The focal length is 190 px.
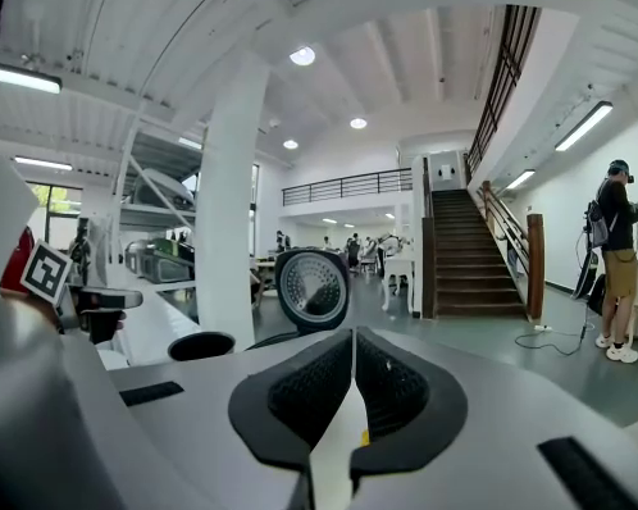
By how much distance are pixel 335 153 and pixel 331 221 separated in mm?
2404

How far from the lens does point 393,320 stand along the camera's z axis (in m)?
2.31

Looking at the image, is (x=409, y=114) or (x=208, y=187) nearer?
(x=208, y=187)

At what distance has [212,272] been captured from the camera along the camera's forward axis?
0.99 m

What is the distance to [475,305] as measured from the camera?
1.93 meters

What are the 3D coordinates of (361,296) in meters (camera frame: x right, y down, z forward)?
(0.778, 0.781, 3.492)

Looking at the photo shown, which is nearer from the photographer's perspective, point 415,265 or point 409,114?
point 415,265

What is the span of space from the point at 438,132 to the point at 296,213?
5374mm

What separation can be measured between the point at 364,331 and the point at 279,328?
2508 millimetres

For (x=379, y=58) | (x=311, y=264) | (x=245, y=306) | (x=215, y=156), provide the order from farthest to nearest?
(x=379, y=58) > (x=245, y=306) > (x=215, y=156) > (x=311, y=264)

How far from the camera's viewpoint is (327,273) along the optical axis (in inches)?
23.28

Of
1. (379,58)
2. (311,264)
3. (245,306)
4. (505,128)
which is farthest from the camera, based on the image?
(379,58)

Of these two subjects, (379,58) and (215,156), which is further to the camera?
(379,58)

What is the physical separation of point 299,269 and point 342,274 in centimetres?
15.2

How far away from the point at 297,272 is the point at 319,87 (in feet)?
18.80

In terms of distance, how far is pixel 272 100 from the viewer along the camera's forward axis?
15.297 ft

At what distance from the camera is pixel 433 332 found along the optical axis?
1.83 m

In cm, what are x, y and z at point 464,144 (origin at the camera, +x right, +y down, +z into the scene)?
(417.3, -323.7, 408.8)

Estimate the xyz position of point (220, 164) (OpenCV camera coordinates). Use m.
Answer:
(-0.562, -0.485, 0.979)

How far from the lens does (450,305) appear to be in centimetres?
210.2

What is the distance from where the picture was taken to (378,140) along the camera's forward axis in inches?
210.09

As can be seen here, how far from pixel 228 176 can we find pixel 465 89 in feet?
20.52

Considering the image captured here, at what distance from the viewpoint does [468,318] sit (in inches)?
74.72
